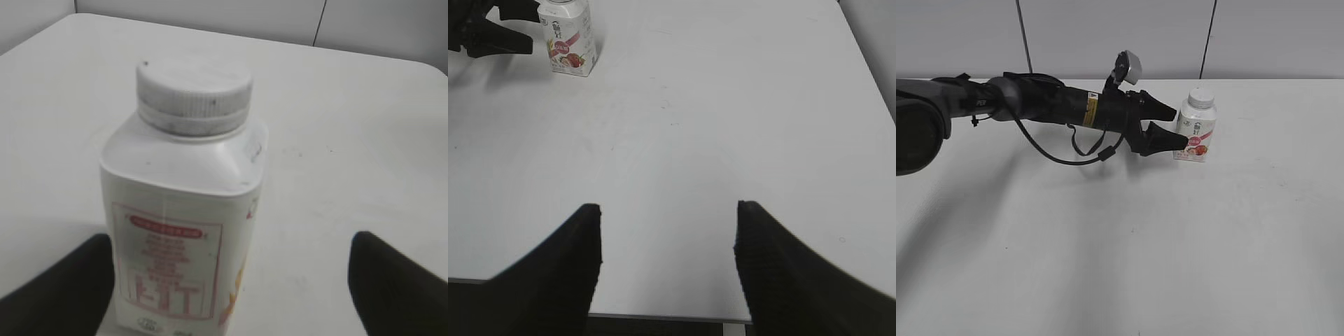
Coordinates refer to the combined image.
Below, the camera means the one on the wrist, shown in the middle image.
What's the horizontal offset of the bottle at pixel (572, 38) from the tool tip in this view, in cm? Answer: Left by 12.0 cm.
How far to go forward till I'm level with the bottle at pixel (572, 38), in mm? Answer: About 373 mm.
